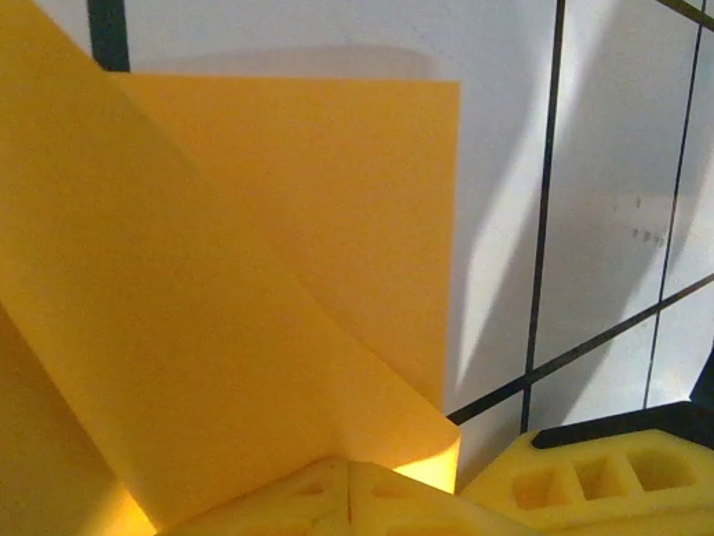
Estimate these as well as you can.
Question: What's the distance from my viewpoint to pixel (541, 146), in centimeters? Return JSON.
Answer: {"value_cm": 12.6}

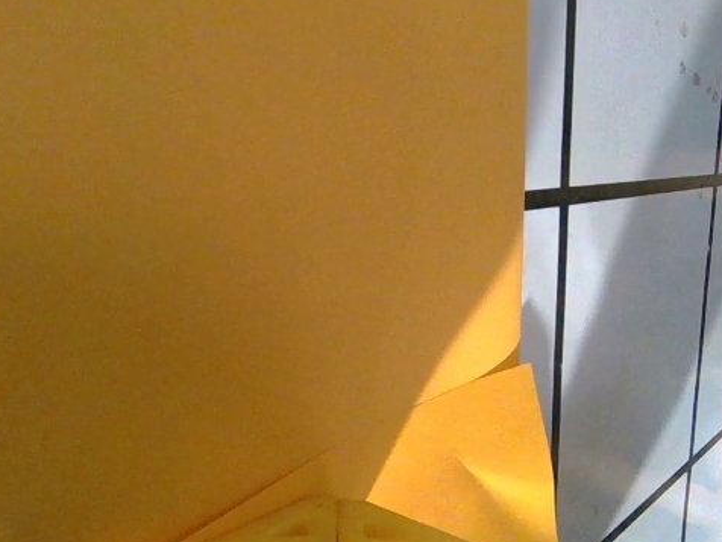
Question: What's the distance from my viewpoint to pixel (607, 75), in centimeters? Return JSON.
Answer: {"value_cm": 14.4}

